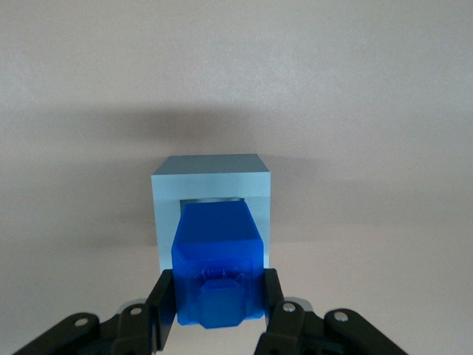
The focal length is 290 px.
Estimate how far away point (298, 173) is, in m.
0.30
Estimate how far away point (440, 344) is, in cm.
37.1
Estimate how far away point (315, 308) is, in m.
0.34
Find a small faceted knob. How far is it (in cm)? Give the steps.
Location: (219, 297)
Edge pixels: (221, 279), (221, 326)
Apparent size = 326 - 279 = 47 px
True size ≈ 2.3 cm
Distance from the camera = focal length * true size / apparent size = 290 * 2.3 / 47 = 14.2 cm
